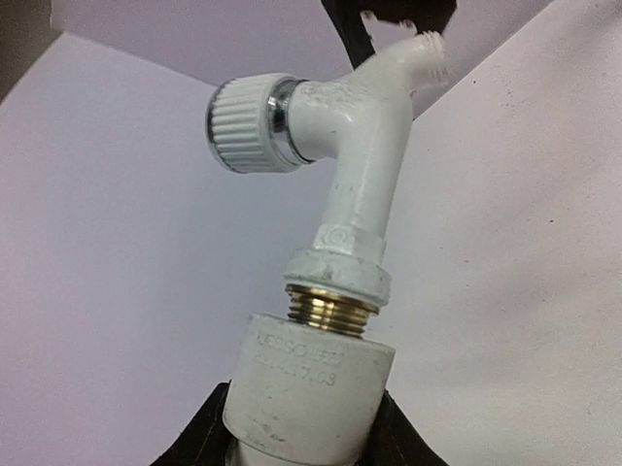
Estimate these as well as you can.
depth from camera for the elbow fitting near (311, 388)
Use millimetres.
59 millimetres
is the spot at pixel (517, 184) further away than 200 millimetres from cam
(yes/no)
yes
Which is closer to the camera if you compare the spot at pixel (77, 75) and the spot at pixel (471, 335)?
the spot at pixel (471, 335)
